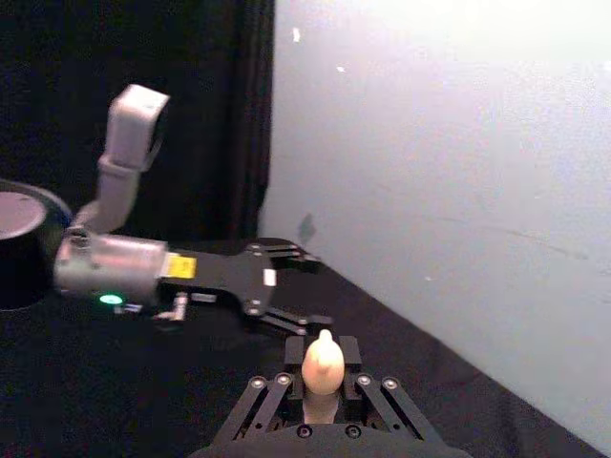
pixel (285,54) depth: 0.85 m.
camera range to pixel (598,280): 0.36 m.
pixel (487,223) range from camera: 0.46 m.
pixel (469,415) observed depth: 0.38 m.
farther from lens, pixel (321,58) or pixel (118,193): Pixel (321,58).
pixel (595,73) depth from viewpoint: 0.36 m.
